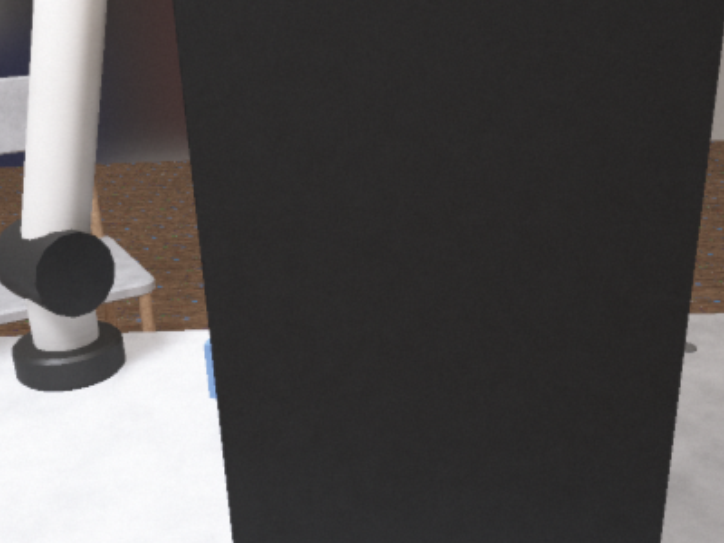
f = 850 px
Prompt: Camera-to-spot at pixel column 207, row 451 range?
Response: That's 0.713 meters.

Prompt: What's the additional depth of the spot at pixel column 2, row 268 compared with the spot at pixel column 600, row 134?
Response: The spot at pixel column 2, row 268 is farther by 0.368 meters.

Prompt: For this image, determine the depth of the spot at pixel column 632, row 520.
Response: Maybe 0.533 meters.

